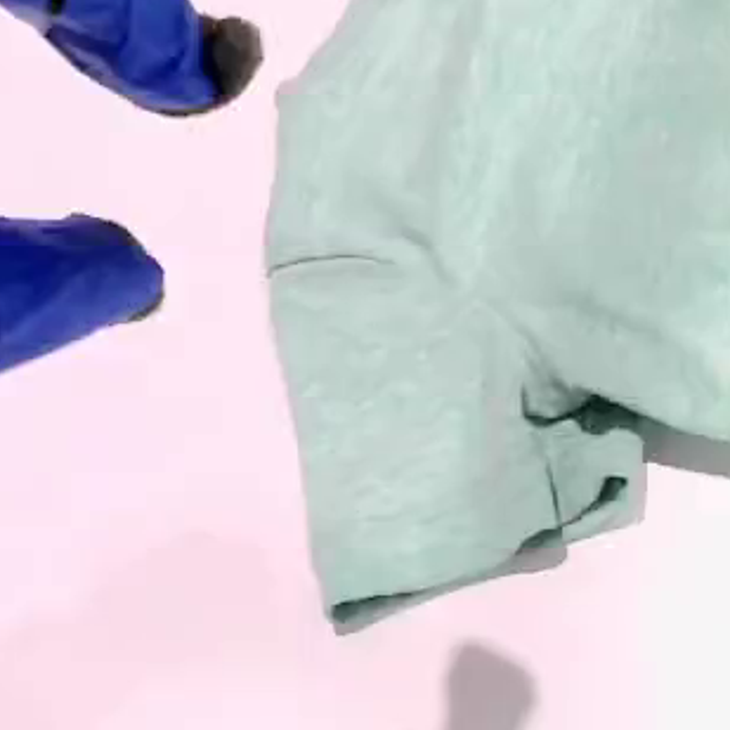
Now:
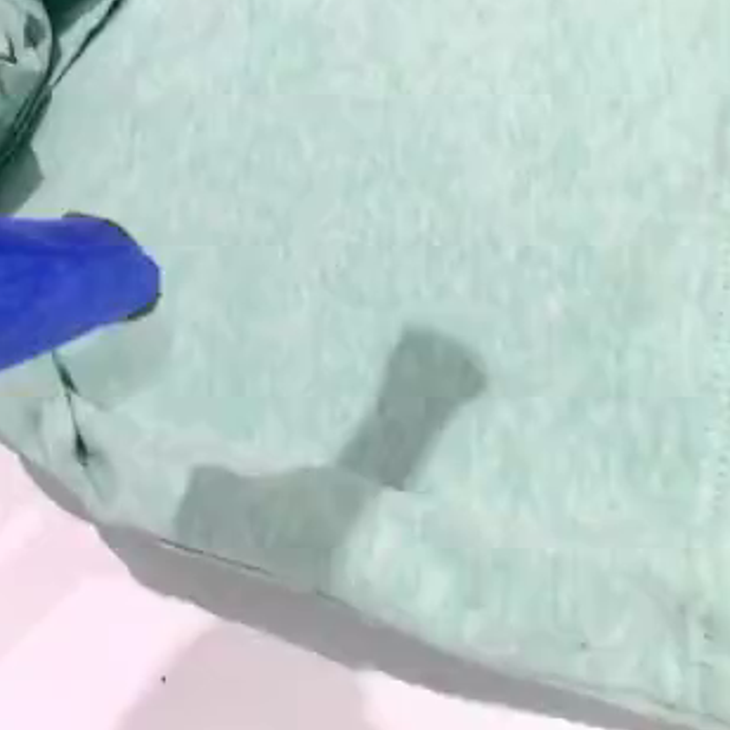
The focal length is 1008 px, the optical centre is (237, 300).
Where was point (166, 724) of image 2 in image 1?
out of view
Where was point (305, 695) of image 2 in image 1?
out of view
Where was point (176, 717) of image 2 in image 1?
out of view
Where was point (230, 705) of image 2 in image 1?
out of view
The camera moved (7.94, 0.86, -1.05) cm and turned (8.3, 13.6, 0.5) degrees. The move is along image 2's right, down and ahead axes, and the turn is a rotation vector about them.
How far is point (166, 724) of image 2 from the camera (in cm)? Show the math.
Match in image 1: out of view, so can't triangulate
Depth by eye ≈ 14.3 cm
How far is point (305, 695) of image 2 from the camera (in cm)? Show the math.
Match in image 1: out of view, so can't triangulate
Depth by eye ≈ 13.7 cm
